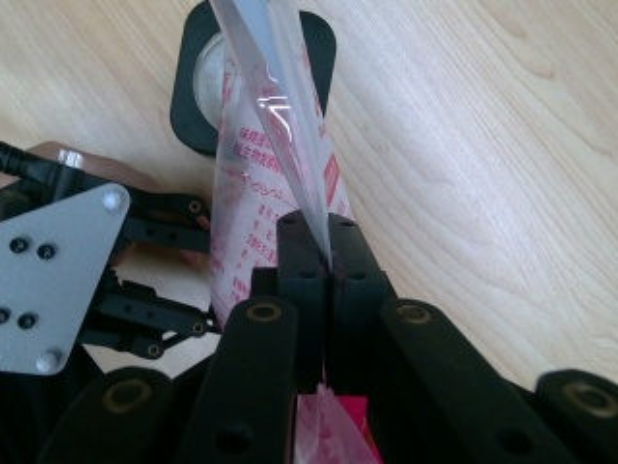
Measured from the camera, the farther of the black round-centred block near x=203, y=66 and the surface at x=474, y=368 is the black round-centred block near x=203, y=66.
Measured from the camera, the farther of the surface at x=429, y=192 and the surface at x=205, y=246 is the surface at x=429, y=192.
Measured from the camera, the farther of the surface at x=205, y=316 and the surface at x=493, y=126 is the surface at x=493, y=126.
